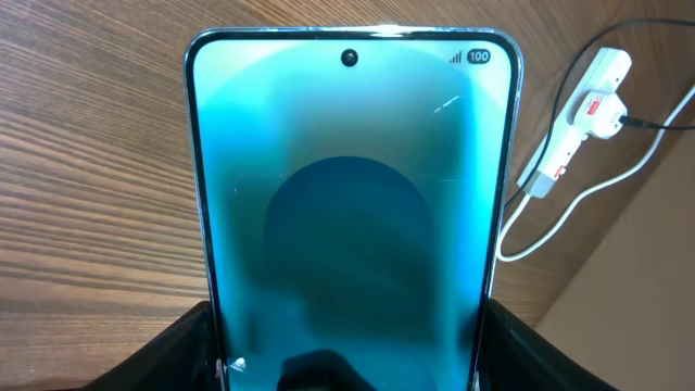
> How far ahead along the tool axis is the phone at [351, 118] from the TCP?
approximately 0.5cm
> To point the jaws dead-on at the phone, how much should they move horizontally and vertically in the tool frame?
0.2cm to the right; 5.4cm up
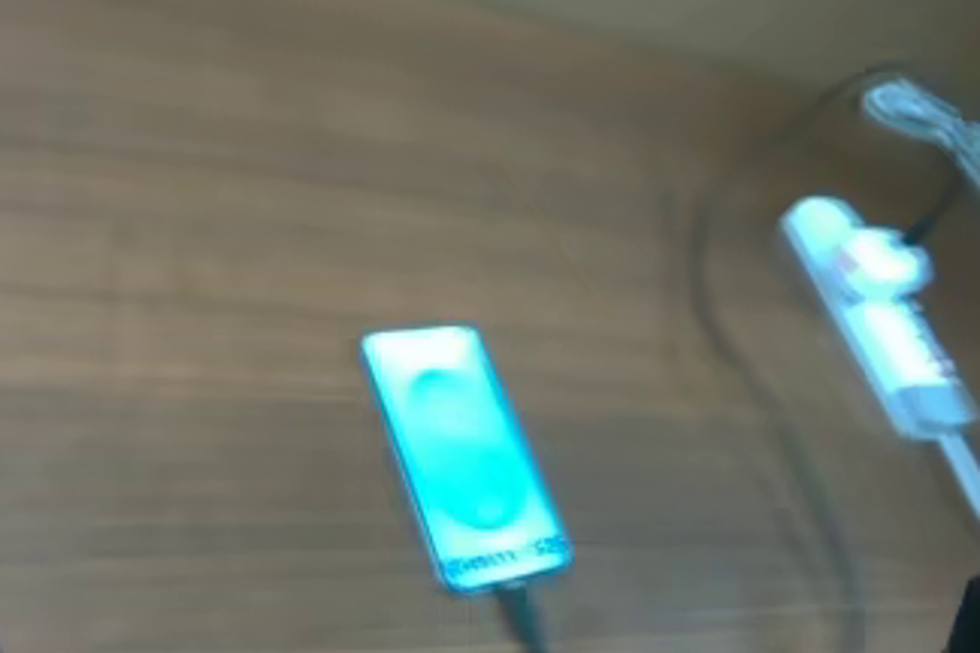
> How far ahead along the tool axis is the phone from the TCP?
approximately 31.5cm
